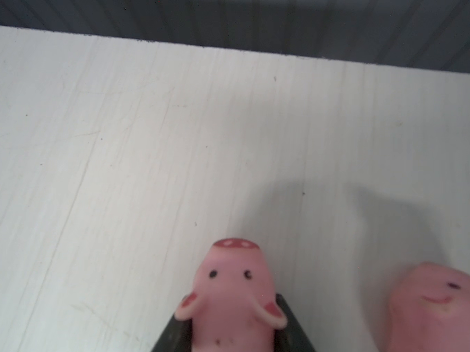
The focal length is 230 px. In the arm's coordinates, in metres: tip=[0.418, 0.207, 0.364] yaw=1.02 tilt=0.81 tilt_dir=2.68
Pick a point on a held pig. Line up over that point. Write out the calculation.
Held pig: at (234, 296)
Spot straight below the gripper: (231, 307)
Error right in the picture ≈ 0.004 m
Error up in the picture ≈ 0.007 m
Picture right, in the arm's axes = (cos(yaw), sin(yaw)) = (cos(1.02), sin(1.02)) = (0.523, 0.852)
Picture up, in the arm's axes = (-sin(yaw), cos(yaw)) = (-0.852, 0.523)
Move = error right × picture right + error up × picture up = 0.004 × (0.523, 0.852) + 0.007 × (-0.852, 0.523) = (-0.004, 0.007) m
New position = tip + move = (0.418, 0.207) + (-0.004, 0.007) = (0.414, 0.214) m
Distance to move = √((-0.004)² + 0.007²) = 0.008 m
Lined up before the move (within 0.02 m)? 0.008 < 0.02, so yes
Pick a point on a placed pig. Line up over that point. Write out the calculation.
Placed pig: at (446, 317)
Spot straight below the gripper: (231, 307)
Error right in the picture ≈ 0.067 m
Error up in the picture ≈ 0.001 m
Picture right, in the arm's axes = (cos(yaw), sin(yaw)) = (cos(1.02), sin(1.02)) = (0.523, 0.852)
Picture up, in the arm's axes = (-sin(yaw), cos(yaw)) = (-0.852, 0.523)
Move = error right × picture right + error up × picture up = 0.067 × (0.523, 0.852) + 0.001 × (-0.852, 0.523) = (0.034, 0.058) m
New position = tip + move = (0.418, 0.207) + (0.034, 0.058) = (0.452, 0.265) m
Distance to move = √(0.034² + 0.058²) = 0.067 m
Lined up before the move (within 0.02 m)? 0.067 ≥ 0.02, so no
